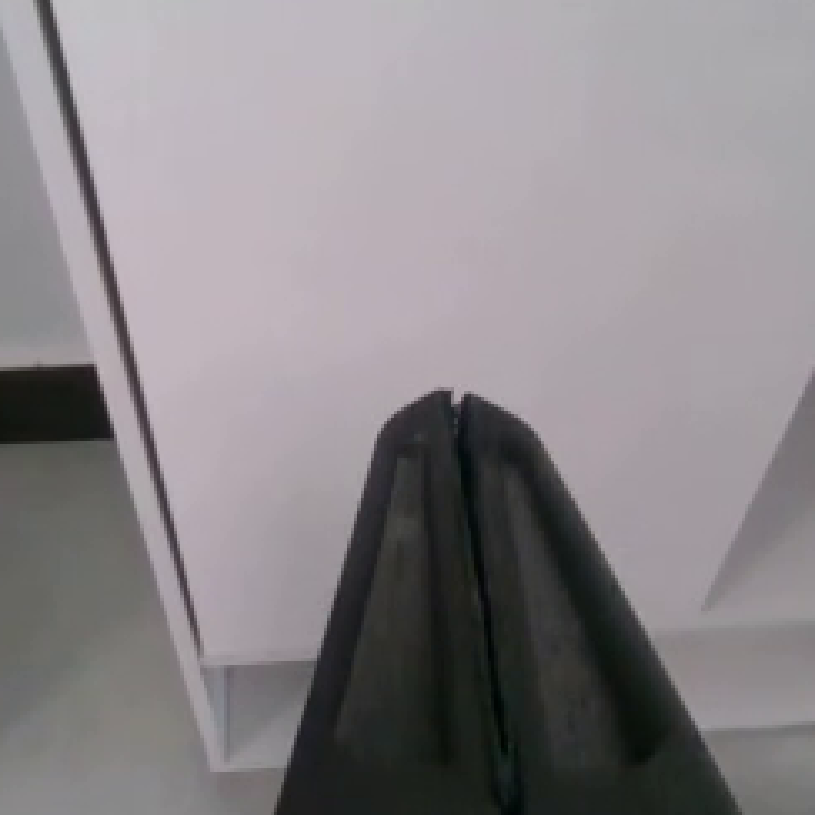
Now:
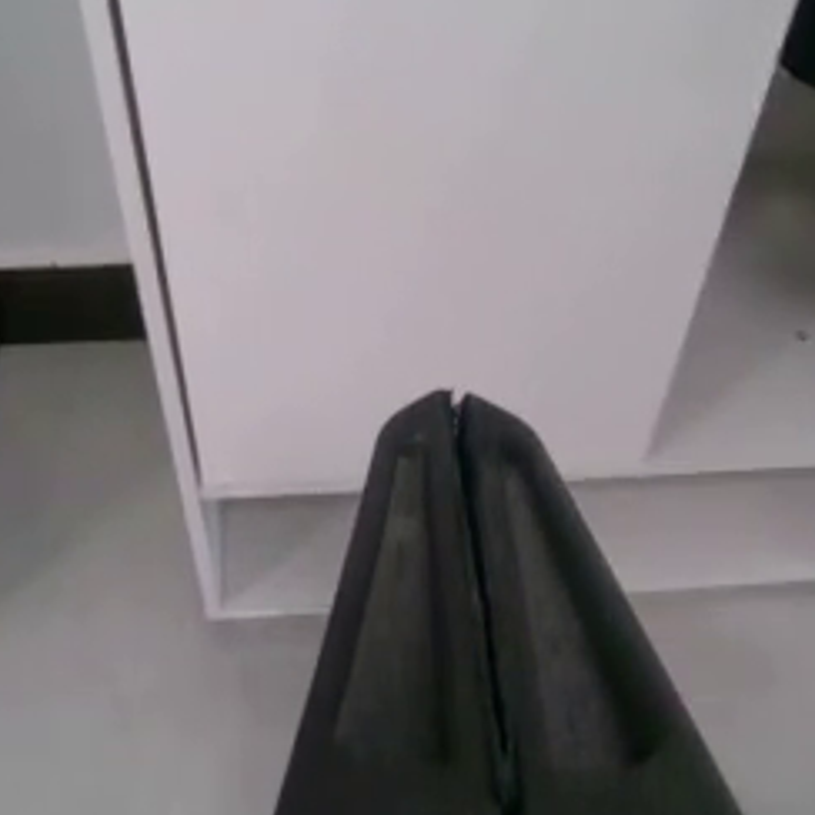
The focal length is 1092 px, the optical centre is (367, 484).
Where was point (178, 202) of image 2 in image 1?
[174, 387]
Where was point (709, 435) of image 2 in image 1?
[772, 576]
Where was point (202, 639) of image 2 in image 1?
[204, 792]
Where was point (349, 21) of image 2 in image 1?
[379, 198]
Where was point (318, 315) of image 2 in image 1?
[338, 493]
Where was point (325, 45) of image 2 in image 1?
[350, 223]
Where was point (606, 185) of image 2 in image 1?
[677, 359]
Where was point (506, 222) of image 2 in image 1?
[558, 397]
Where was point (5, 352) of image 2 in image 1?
out of view
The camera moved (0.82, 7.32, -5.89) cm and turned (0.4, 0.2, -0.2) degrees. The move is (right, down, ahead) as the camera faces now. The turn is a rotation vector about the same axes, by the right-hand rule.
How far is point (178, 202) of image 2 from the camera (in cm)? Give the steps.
Match in image 1: (174, 387)
Lens distortion: small
With the camera's turn undone = (174, 387) rotated by (-0.4, -0.2, 0.2) degrees = (171, 394)
Disparity in y = 394 − 202 = 192 px
Pixels from centre = 394 − 484 = -90 px
Depth = (focal length × move down − pixels from centre × move ahead) / disparity = (1092 × 7.32 − (-90) × (-5.89)) / 192 = (7993.44 − 530.1) / 192 = 7463.34 / 192 = 38.9 cm
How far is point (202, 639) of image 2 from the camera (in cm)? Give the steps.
Match in image 1: (204, 792)
Lens distortion: small
With the camera's turn undone = (204, 792) rotated by (-0.4, -0.2, 0.2) degrees = (199, 800)
Disparity in y = 800 − 639 = 161 px
Pixels from centre = 800 − 484 = 316 px
Depth = (focal length × move down − pixels from centre × move ahead) / disparity = (1092 × 7.32 − 316 × (-5.89)) / 161 = (7993.44 − (-1861.24)) / 161 = 9854.68 / 161 = 61.2 cm
